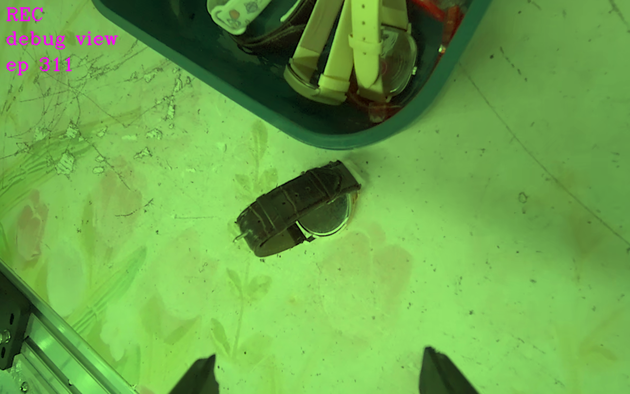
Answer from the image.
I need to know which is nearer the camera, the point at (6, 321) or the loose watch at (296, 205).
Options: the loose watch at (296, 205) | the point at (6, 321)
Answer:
the loose watch at (296, 205)
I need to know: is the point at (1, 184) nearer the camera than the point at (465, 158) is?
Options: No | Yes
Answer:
No
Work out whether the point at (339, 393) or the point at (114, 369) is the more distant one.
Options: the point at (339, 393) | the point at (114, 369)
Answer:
the point at (114, 369)
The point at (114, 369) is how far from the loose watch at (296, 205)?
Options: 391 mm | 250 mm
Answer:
250 mm
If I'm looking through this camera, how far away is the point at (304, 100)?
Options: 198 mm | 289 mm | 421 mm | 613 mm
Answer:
198 mm
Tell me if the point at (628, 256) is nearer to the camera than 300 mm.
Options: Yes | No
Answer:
Yes
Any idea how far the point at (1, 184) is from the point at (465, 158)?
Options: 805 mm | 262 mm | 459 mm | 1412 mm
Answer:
459 mm
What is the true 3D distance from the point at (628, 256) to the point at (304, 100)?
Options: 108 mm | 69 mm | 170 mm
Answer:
170 mm
